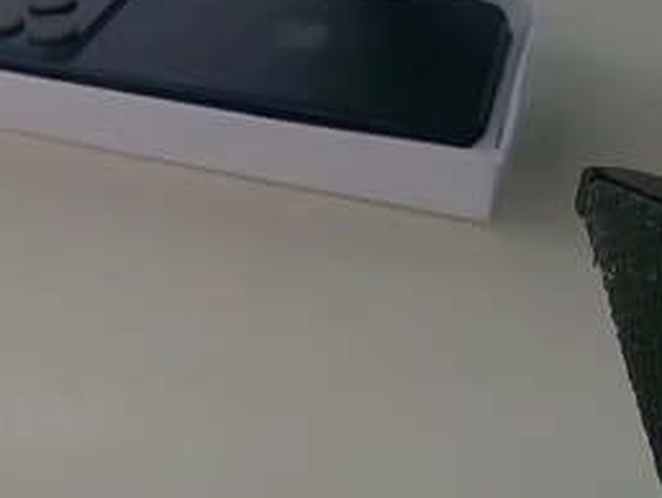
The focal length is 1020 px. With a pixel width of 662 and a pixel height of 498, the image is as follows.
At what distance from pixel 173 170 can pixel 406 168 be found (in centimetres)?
6.6

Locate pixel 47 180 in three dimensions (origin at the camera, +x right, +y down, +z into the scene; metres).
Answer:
(-0.078, -0.018, 0.275)

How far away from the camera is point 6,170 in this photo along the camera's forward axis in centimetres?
27.9

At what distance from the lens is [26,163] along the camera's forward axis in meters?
0.281

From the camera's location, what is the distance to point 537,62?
0.325 metres

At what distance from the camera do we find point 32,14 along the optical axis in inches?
11.72

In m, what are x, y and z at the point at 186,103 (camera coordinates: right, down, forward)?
(-0.038, -0.038, 0.267)

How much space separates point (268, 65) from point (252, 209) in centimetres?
4.2

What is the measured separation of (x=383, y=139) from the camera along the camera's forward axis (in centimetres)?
25.7

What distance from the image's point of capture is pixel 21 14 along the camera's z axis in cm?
29.3

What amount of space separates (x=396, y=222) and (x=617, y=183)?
16.5 cm

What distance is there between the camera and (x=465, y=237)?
0.263m

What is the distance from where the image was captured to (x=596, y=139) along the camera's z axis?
11.65 inches

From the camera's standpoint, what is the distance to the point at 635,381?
10.1 cm

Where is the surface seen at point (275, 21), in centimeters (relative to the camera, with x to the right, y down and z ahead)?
(-1.6, -6.7, 29.9)
